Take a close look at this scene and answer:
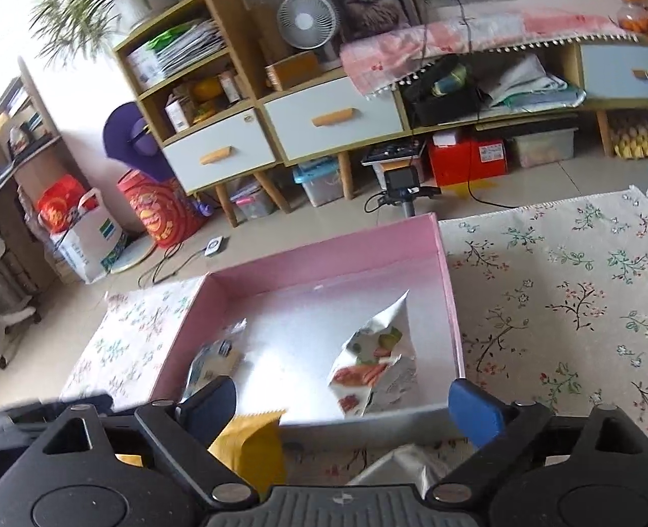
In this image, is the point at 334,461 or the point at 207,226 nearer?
the point at 334,461

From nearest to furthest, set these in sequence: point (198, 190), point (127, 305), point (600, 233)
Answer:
1. point (600, 233)
2. point (127, 305)
3. point (198, 190)

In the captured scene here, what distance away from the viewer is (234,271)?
397 millimetres

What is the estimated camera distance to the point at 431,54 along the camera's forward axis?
2.768ft

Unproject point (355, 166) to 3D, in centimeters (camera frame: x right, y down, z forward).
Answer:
(9.6, -30.7, 117.1)

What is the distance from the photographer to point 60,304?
157.1cm

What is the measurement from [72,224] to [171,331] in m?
1.35

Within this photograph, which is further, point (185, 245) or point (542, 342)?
point (185, 245)

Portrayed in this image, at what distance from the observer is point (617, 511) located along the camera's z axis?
0.04 metres

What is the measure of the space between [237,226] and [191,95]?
0.50 metres

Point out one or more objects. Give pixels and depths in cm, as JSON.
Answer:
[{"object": "white packet", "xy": [394, 467], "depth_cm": 16.0}, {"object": "floral cloth", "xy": [596, 299], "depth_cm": 24.5}, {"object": "yellow packet", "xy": [252, 447], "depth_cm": 19.4}]

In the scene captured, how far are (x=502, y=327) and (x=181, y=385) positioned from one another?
0.28m

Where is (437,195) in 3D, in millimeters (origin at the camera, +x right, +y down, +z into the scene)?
(323, -199, 1035)

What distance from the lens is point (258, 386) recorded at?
30.5 centimetres

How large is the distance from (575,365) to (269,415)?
209mm

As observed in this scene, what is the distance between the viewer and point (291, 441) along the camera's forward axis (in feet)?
0.73

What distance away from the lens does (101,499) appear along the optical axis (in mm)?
45

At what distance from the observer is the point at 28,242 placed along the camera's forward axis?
1.67 meters
